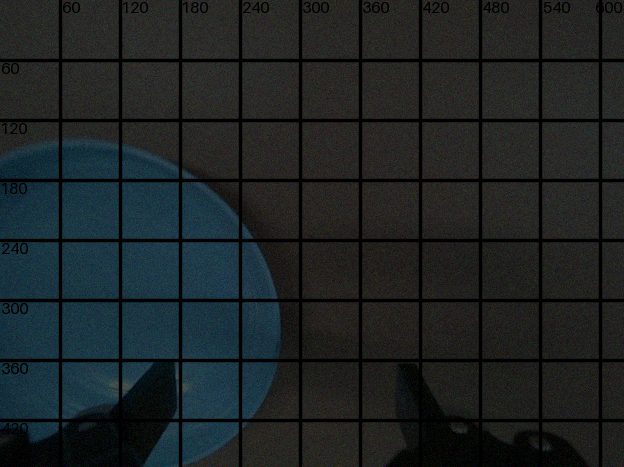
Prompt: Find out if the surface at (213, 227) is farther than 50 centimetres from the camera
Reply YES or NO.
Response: NO

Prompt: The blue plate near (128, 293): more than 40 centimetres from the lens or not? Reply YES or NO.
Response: NO

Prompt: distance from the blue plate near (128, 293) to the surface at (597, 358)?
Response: Approximately 28.6 centimetres

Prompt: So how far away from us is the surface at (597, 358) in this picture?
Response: Approximately 22.7 centimetres

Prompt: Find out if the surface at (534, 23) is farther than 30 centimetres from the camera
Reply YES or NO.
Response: NO

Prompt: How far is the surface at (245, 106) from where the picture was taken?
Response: Approximately 20.2 centimetres

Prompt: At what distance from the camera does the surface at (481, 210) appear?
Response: Approximately 21.0 centimetres

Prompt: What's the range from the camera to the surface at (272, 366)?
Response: Approximately 21.1 centimetres

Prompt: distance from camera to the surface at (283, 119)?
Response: Approximately 20.3 centimetres

